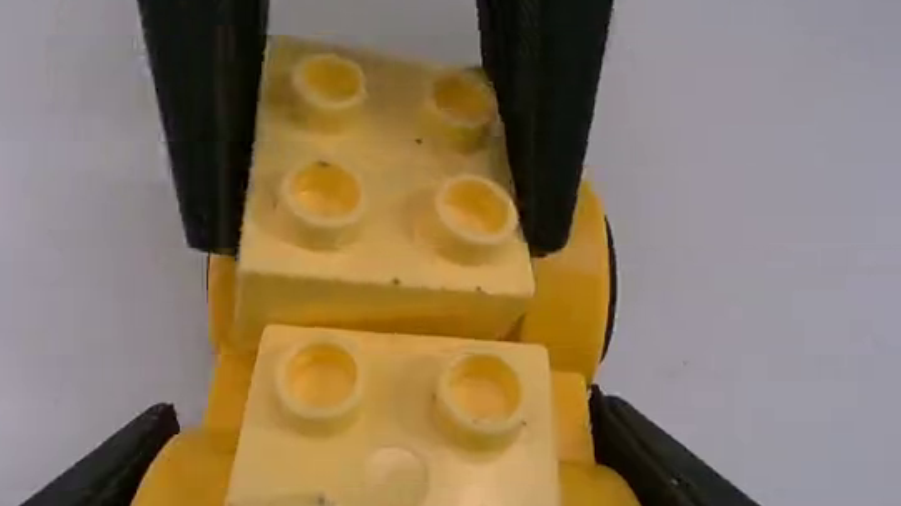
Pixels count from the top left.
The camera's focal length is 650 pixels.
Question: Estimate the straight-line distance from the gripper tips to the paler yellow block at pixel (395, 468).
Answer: 34 mm

